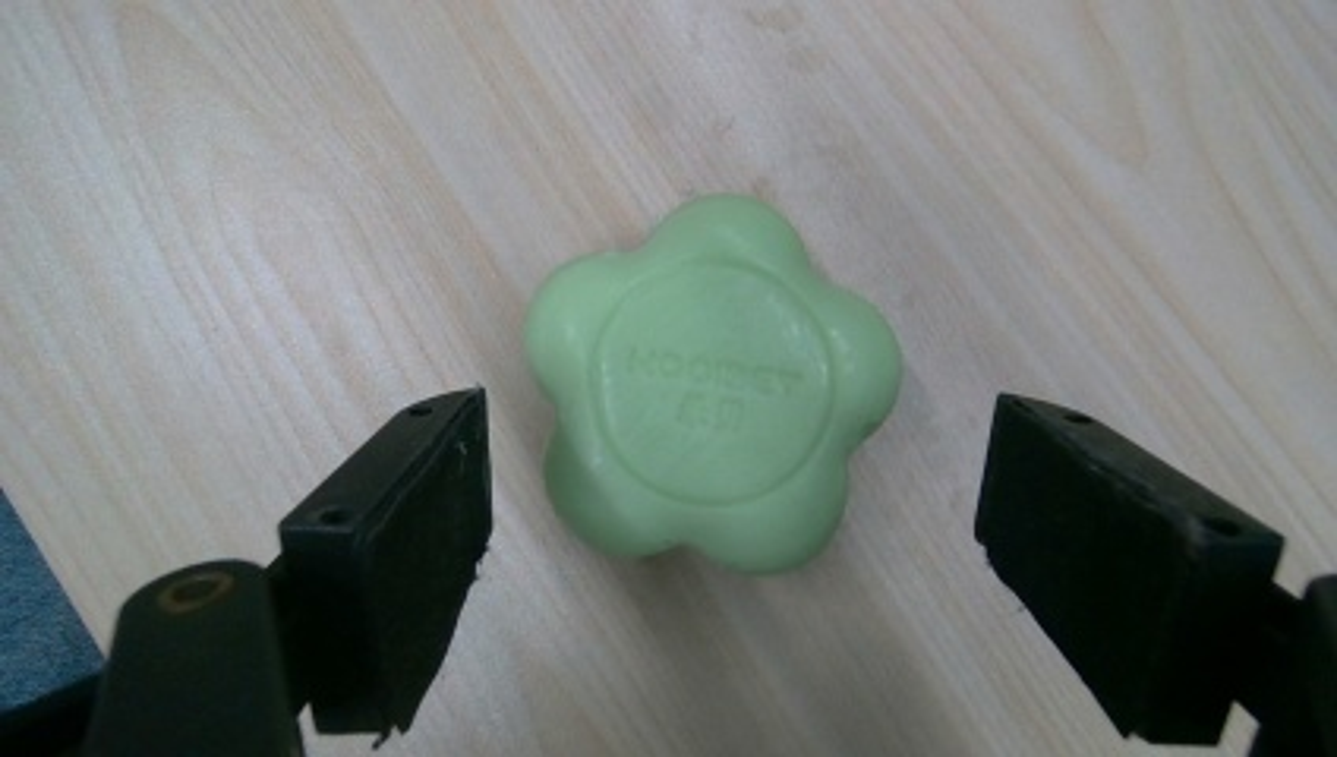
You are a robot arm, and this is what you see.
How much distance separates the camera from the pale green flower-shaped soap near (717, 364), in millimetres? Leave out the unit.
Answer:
108
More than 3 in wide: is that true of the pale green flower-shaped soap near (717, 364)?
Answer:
No.
